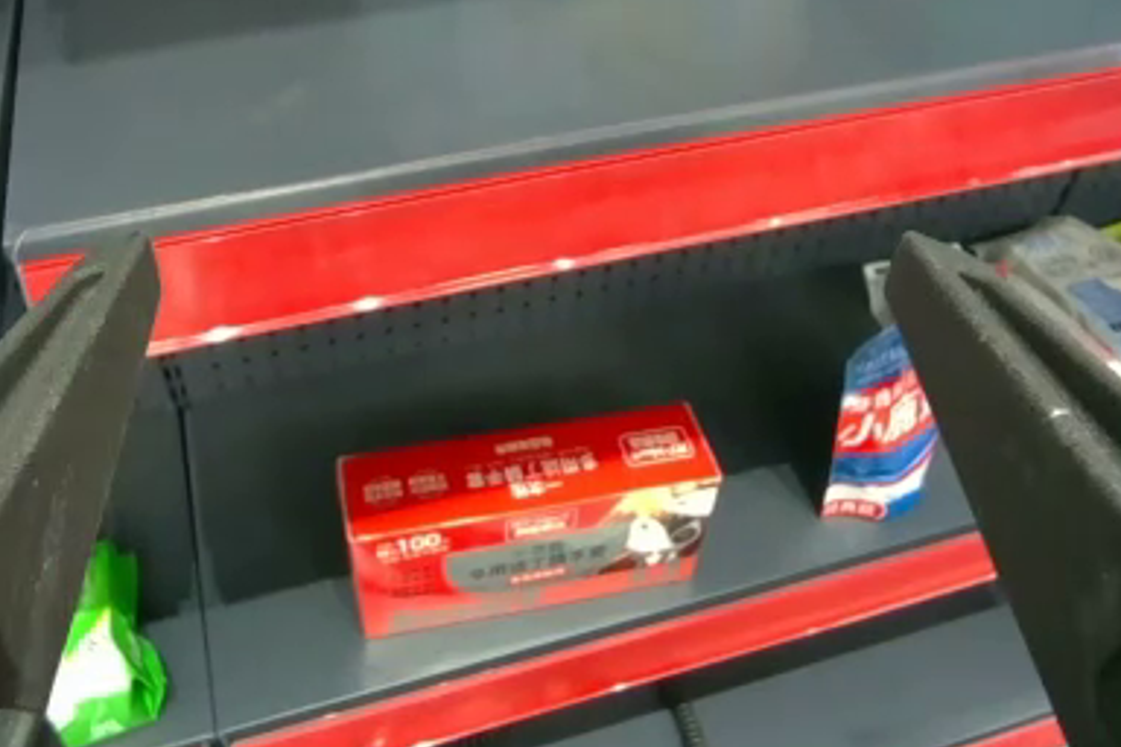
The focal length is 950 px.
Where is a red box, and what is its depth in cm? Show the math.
Location: (553, 512)
Opposite edges: (351, 547), (717, 488)
Apparent size = √((717 - 351)² + (547 - 488)²) = 371 px
True size ≈ 23.8 cm
Distance from the camera = focal length × true size / apparent size = 950 × 23.8 / 371 = 60.9 cm
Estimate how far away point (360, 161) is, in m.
0.345
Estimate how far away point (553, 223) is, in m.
0.360
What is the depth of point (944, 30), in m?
0.415
